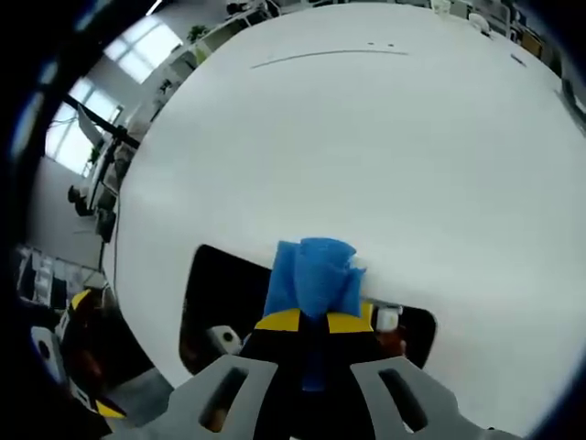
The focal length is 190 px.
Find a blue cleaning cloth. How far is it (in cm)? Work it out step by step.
Position in the image: (314, 279)
Endpoints: (312, 318), (317, 238)
Size in pixels = sqrt((317 - 312)^2 + (318 - 238)^2) = 80 px
Actual size: about 4.6 cm
Distance = focal length * actual size / size in pixels = 190 * 4.6 / 80 = 10.9 cm
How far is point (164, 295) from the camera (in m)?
0.195
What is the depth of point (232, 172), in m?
0.203
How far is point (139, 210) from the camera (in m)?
0.285
